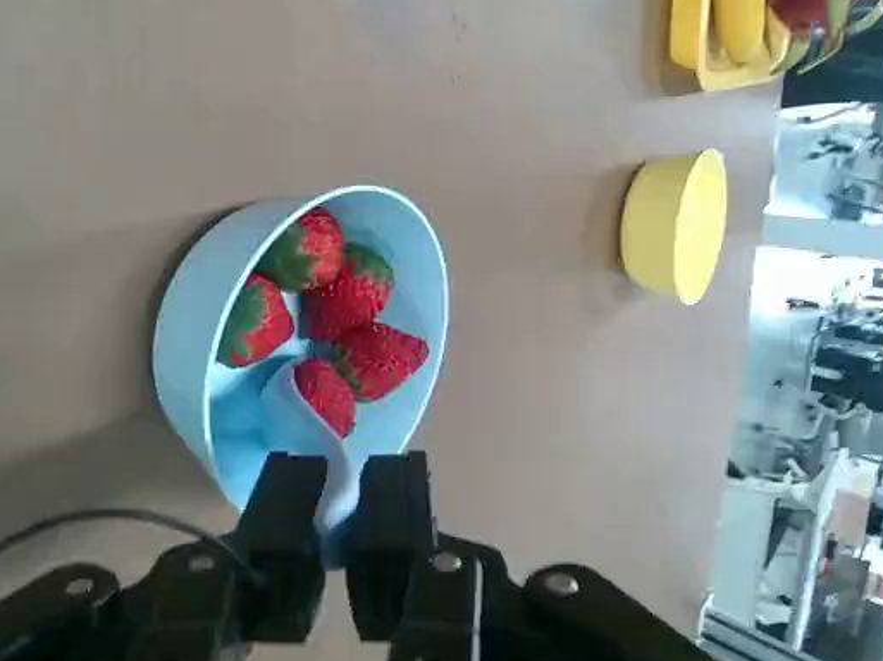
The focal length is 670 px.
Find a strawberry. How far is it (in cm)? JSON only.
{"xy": [259, 321], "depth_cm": 21.8}
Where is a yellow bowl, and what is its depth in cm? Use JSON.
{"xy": [677, 203], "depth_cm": 45.8}
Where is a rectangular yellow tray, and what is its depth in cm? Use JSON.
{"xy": [696, 49], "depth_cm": 48.6}
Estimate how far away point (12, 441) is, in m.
0.196
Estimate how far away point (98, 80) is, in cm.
19.7
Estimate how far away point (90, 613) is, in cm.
9.5
